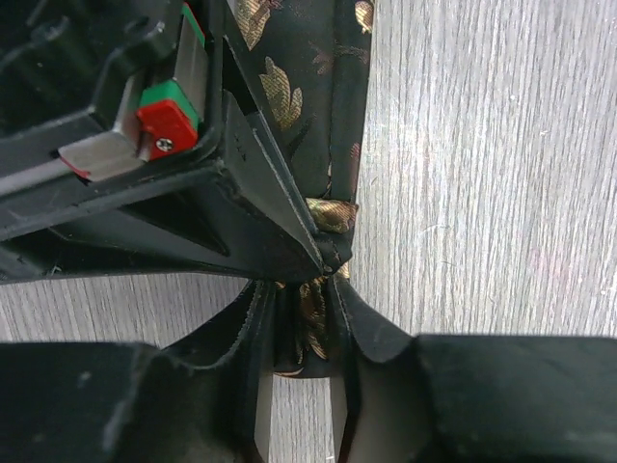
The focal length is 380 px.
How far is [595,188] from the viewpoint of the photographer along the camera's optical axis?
0.486 feet

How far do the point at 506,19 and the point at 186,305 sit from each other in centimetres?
16.3

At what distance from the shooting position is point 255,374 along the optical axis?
0.090 metres

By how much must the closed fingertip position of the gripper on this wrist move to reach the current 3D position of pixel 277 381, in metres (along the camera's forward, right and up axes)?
(0.020, -0.011, -0.048)

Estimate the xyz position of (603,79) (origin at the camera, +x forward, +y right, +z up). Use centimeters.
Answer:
(13.8, 10.8, 5.7)

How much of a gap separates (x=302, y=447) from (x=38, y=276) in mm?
144

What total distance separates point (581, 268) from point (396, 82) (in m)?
0.110

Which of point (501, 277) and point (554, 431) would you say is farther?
point (501, 277)

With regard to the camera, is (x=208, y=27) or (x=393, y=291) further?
(x=393, y=291)

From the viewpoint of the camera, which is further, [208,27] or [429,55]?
[429,55]

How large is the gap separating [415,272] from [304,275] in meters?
0.055

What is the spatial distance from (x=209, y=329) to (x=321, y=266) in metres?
0.049

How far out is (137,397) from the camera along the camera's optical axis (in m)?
0.036

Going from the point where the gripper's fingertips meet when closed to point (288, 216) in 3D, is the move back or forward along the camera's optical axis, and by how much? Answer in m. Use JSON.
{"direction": "back", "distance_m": 0.056}

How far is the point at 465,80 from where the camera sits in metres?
0.137

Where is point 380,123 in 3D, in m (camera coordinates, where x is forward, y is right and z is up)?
(0.141, 0.026, 0.041)

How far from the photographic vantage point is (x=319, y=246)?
5.02 inches

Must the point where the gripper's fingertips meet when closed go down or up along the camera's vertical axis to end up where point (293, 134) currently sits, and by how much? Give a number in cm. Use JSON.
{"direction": "up", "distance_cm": 5.2}

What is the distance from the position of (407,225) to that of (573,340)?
118 mm

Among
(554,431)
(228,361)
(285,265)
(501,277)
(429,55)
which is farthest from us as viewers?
(501,277)

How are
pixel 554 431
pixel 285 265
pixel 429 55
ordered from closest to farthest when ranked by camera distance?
pixel 554 431 < pixel 285 265 < pixel 429 55

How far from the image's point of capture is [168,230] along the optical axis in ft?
0.285

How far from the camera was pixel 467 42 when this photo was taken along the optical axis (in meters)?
0.134

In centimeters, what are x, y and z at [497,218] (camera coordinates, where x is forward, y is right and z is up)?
(15.1, 7.6, 0.6)

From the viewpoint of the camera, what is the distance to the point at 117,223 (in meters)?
0.086

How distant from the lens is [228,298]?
0.159 metres

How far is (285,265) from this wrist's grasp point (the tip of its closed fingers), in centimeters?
3.6
